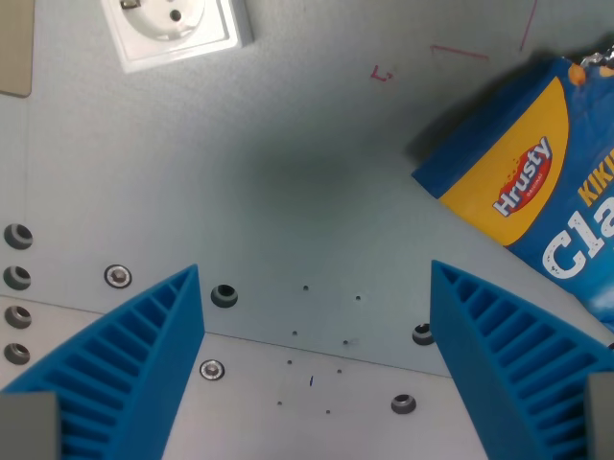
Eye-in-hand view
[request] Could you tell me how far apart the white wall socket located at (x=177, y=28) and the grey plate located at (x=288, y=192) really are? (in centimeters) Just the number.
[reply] 13.0
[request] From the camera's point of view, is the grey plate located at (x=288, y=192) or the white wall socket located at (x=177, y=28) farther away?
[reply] grey plate
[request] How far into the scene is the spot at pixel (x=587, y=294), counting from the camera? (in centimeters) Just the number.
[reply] 37.3
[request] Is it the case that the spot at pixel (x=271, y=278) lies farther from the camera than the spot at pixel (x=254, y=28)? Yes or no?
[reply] yes
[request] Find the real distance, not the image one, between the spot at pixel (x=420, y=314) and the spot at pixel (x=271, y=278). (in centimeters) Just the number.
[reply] 11.5
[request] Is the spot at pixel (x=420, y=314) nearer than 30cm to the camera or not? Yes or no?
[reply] no
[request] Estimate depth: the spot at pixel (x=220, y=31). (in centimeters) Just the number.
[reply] 30.1
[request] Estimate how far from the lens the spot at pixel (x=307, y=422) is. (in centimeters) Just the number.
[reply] 48.5
